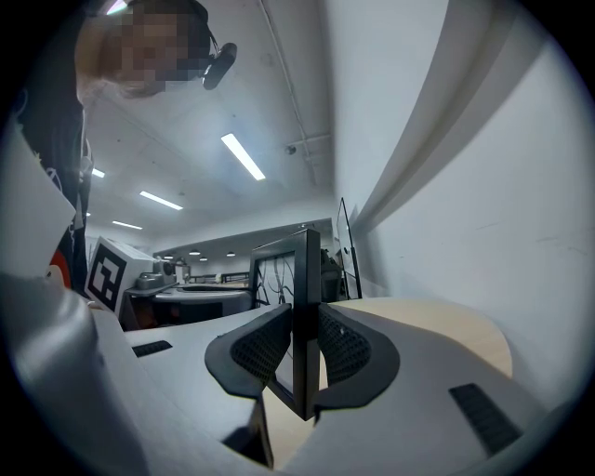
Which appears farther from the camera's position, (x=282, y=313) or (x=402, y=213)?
(x=402, y=213)

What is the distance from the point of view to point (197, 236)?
4.10m

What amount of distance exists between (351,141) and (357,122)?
26.6 cm

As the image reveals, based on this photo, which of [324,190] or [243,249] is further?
[243,249]

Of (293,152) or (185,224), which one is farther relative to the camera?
(185,224)

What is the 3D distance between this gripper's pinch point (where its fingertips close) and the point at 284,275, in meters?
0.03

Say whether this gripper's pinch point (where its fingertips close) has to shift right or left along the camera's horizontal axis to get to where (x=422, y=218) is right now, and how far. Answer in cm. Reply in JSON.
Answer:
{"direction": "right", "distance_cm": 66.2}

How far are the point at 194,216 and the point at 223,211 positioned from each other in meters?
1.32

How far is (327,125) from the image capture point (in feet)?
6.16

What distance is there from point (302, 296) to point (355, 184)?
4.770ft

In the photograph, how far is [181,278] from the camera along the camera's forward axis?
6.221 feet

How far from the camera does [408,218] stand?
0.76m

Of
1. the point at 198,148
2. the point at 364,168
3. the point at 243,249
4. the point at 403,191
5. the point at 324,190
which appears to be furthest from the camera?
the point at 243,249

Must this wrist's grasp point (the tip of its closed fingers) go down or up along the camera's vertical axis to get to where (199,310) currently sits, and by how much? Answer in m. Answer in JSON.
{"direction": "down", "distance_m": 0.023}

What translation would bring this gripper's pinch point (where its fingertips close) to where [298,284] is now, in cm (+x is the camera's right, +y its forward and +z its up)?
(0.5, 0.3, 1.3)

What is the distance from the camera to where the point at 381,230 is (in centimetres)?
123.5

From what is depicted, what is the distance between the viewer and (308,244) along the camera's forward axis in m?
0.11

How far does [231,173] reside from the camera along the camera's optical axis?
2.90 metres

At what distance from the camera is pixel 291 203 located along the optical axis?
11.918 ft

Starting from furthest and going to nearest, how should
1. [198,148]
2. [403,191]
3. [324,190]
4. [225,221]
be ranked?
[225,221], [324,190], [198,148], [403,191]

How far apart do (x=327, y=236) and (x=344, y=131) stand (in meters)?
3.34

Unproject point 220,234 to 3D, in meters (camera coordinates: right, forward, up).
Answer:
(-2.473, 3.929, 0.032)

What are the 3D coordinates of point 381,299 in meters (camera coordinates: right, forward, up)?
(0.516, 0.784, -0.414)

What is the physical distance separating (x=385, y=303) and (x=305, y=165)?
2.94 metres

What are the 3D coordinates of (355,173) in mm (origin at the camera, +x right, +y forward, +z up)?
(524, 1241, 606)

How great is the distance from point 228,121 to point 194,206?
128.91 inches

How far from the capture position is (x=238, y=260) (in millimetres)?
4324
